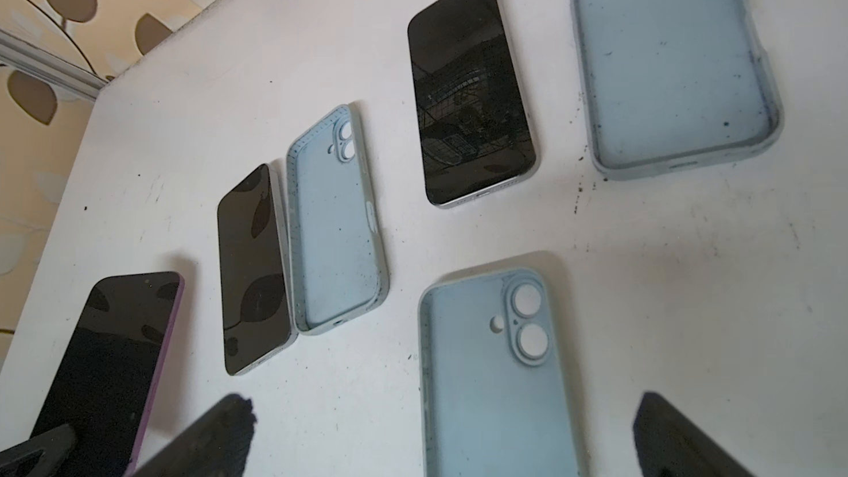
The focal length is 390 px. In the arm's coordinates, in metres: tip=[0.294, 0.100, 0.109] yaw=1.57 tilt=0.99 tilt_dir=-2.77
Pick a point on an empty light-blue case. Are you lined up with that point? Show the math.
Empty light-blue case: at (502, 429)
Spot straight below the gripper: (545, 401)
Offset right in the image: about -0.022 m
Offset up in the image: about -0.011 m
Image right, in the arm's axes = (cos(yaw), sin(yaw)) = (cos(1.57), sin(1.57)) = (0.001, 1.000)
Image up, in the arm's axes = (-sin(yaw), cos(yaw)) = (-1.000, 0.001)
Move = offset right * image right + offset up * image up = -0.022 * (0.001, 1.000) + (-0.011) * (-1.000, 0.001) = (0.011, -0.022) m
Target = tip + move = (0.294, 0.100) + (0.011, -0.022) = (0.305, 0.078) m
Distance to move = sqrt(0.011^2 + (-0.022)^2) = 0.025 m
Lined up (within 0.02 m)? 0.025 >= 0.02, so no
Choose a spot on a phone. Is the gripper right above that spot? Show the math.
Phone: at (109, 375)
Spot straight below the gripper: (545, 401)
Offset right in the image: about -0.330 m
Offset up in the image: about 0.015 m
Image right, in the arm's axes = (cos(yaw), sin(yaw)) = (cos(1.57), sin(1.57)) = (0.001, 1.000)
Image up, in the arm's axes = (-sin(yaw), cos(yaw)) = (-1.000, 0.001)
Move = offset right * image right + offset up * image up = -0.330 * (0.001, 1.000) + 0.015 * (-1.000, 0.001) = (-0.015, -0.330) m
Target = tip + move = (0.294, 0.100) + (-0.015, -0.330) = (0.279, -0.230) m
Distance to move = sqrt((-0.015)^2 + (-0.330)^2) = 0.330 m
Lined up (within 0.02 m)? 0.330 >= 0.02, so no
